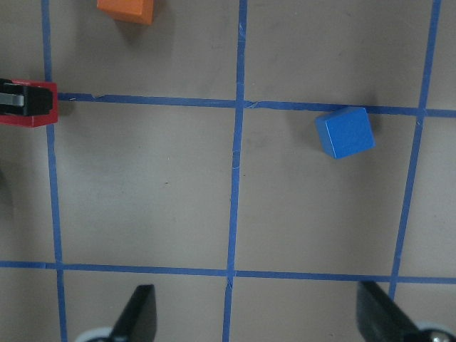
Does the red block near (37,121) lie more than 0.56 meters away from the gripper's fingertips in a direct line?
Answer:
nope
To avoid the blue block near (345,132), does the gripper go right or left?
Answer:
left
